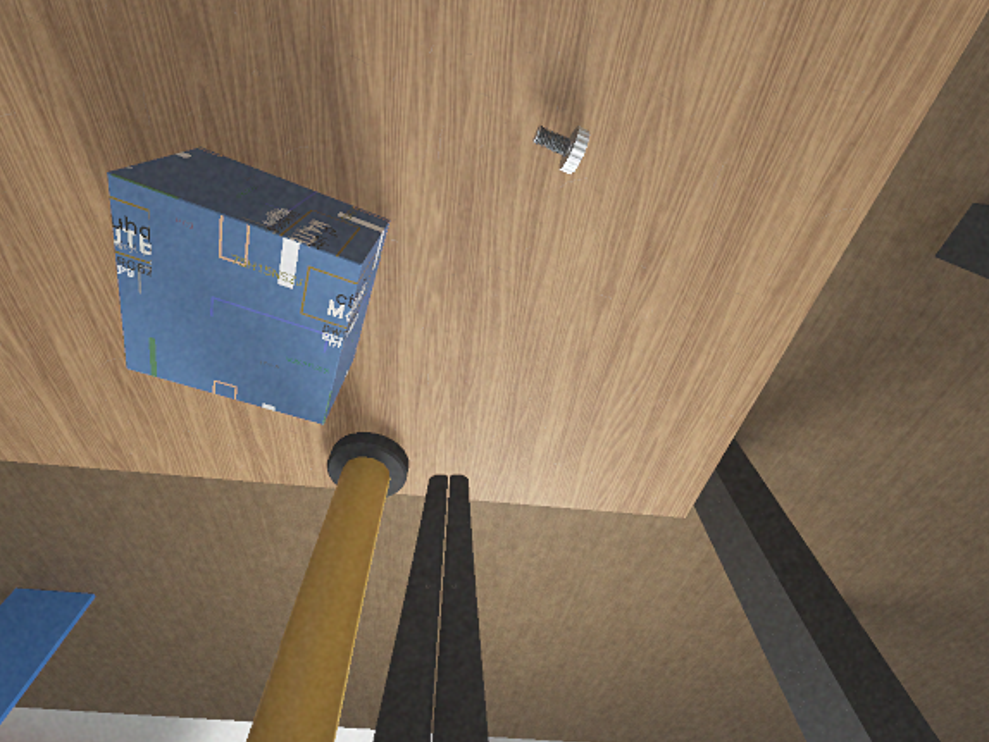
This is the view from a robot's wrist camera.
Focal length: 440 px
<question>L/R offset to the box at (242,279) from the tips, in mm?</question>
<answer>left 136 millimetres</answer>
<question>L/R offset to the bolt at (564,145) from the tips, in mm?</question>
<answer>right 71 millimetres</answer>
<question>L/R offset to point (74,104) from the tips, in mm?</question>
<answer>left 271 millimetres</answer>
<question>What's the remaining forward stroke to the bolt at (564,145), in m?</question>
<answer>0.223 metres</answer>
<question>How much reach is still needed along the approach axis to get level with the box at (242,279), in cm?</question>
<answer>15.1 centimetres</answer>
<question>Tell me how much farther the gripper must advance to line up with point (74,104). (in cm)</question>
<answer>24.9 centimetres</answer>
